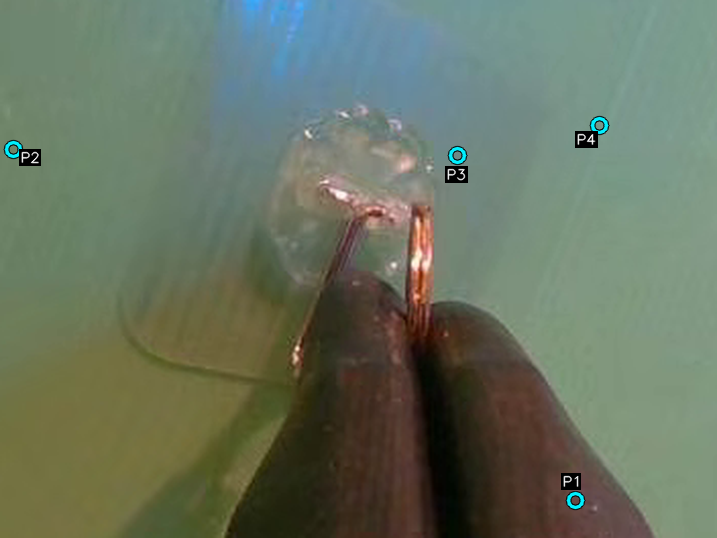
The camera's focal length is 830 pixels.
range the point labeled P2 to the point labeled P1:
6.7 cm
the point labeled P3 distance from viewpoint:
11.8 cm
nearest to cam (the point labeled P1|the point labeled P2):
The point labeled P1
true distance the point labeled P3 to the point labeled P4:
2.7 cm
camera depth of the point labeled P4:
12.9 cm
